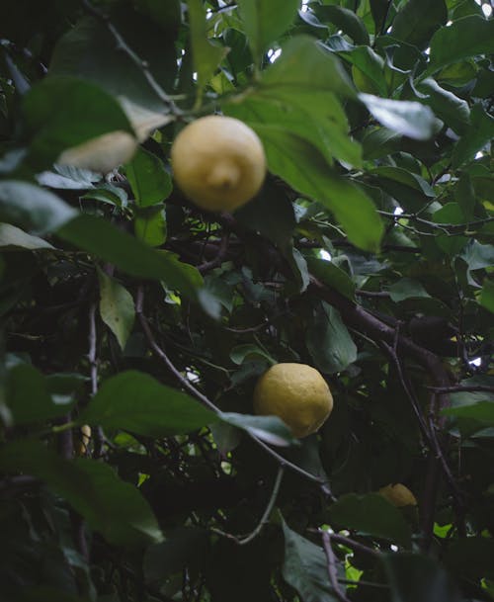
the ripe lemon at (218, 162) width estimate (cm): 6.5
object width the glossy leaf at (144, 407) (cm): 4.3
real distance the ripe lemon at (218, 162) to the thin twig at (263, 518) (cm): 33.4
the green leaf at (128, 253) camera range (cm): 62.0
